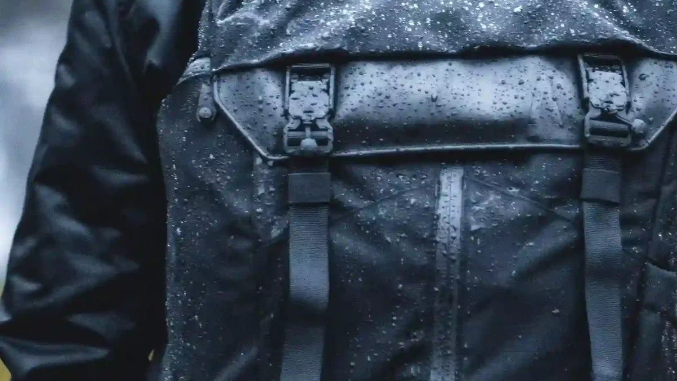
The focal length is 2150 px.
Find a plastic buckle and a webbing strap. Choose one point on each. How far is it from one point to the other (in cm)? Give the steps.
Plastic buckle: pixel (606, 103), depth ≈ 137.6 cm
Webbing strap: pixel (604, 221), depth ≈ 136.6 cm
Gap across the image ≈ 7.6 cm
Depth gap = 137.6 - 136.6 = 1.0 cm
Total distance = √(gap across the image² + depth gap²) = √(7.6² + 1.0²) = 7.7 cm
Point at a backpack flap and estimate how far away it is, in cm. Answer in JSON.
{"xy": [455, 105], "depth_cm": 137.0}
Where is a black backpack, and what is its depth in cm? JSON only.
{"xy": [433, 198], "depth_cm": 136.0}
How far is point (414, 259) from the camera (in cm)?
135.3
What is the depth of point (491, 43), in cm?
137.9
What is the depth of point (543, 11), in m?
1.392
